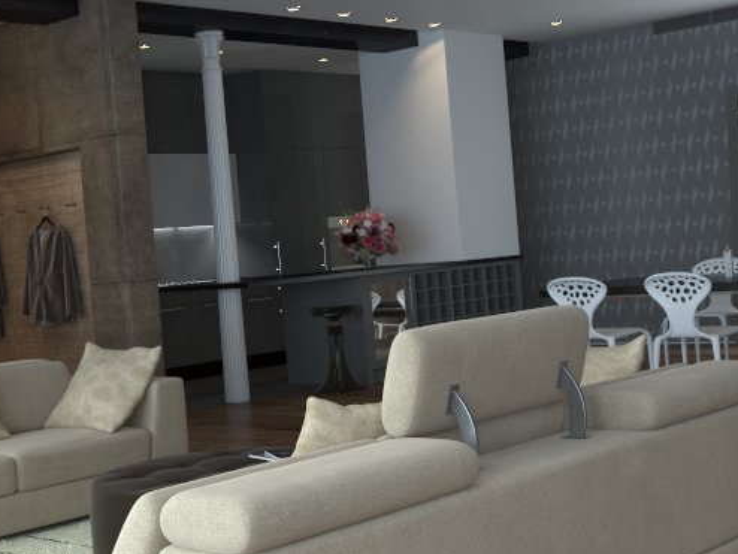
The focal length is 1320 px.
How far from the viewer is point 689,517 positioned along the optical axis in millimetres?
3769

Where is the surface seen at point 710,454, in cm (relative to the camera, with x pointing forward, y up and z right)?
(388, -50, 96)

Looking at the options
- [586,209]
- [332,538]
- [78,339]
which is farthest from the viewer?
[586,209]

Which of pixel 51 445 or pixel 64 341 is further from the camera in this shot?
pixel 64 341

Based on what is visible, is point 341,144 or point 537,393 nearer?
point 537,393

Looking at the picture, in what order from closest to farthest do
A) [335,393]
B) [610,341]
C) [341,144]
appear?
[610,341]
[335,393]
[341,144]

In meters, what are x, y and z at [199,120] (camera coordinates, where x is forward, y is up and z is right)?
(13.16, 1.57, -1.70)

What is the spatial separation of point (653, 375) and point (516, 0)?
281 inches

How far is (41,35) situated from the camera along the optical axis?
932 centimetres

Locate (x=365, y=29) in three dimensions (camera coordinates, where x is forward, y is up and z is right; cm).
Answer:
(1144, 214, -4)

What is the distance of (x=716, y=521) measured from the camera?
12.8 ft

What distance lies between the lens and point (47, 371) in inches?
253

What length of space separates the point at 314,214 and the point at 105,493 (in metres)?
9.27

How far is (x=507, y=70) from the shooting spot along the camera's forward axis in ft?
44.6

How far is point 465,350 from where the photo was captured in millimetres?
3272

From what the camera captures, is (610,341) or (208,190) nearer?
(610,341)

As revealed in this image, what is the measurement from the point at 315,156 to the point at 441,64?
2401 mm

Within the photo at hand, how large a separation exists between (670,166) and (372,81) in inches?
112

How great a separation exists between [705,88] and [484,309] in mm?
2813

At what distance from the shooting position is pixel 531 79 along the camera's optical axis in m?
13.4

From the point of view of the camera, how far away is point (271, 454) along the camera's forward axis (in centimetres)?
500

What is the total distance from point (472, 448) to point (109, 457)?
10.6 feet

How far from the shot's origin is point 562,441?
3.60m
